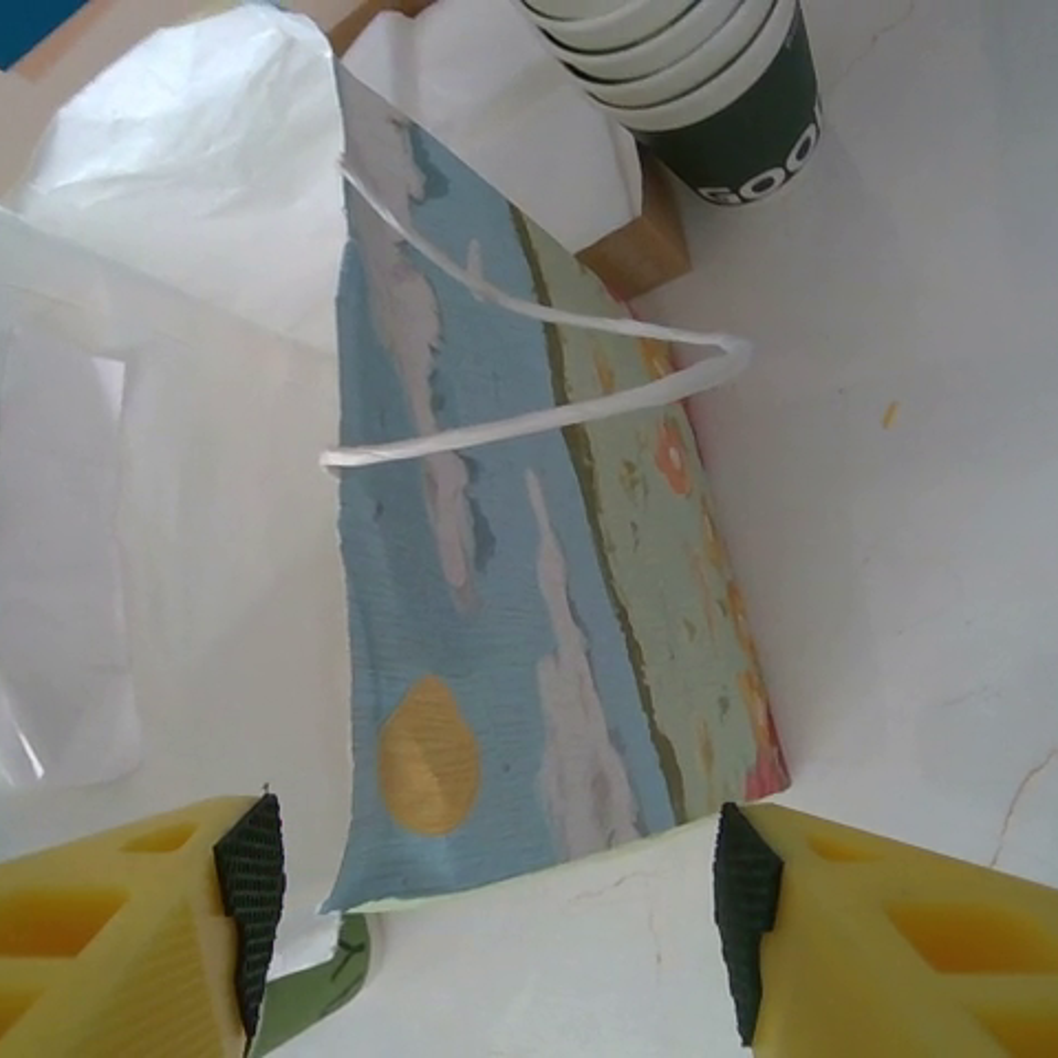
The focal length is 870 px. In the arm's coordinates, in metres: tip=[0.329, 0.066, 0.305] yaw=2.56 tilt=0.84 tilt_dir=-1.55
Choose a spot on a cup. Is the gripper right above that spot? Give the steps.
Cup: pixel (735, 137)
Going straight down, the gripper lands at: (893, 743)
Error right in the image ≈ -0.029 m
Error up in the image ≈ 0.231 m
Image right, in the arm's axes = (cos(yaw), sin(yaw)) = (cos(2.56), sin(2.56)) = (-0.836, 0.549)
Image up, in the arm's axes = (-sin(yaw), cos(yaw)) = (-0.549, -0.836)
Move = error right · image right + error up · image up = -0.029 · (-0.836, 0.549) + 0.231 · (-0.549, -0.836) = (-0.103, -0.209) m
Goal = tip + move = (0.329, 0.066) + (-0.103, -0.209) = (0.226, -0.143) m
Length of the move = √((-0.103)² + (-0.209)²) = 0.233 m
Lined up (within 0.02 m)? 0.233 ≥ 0.02, so no
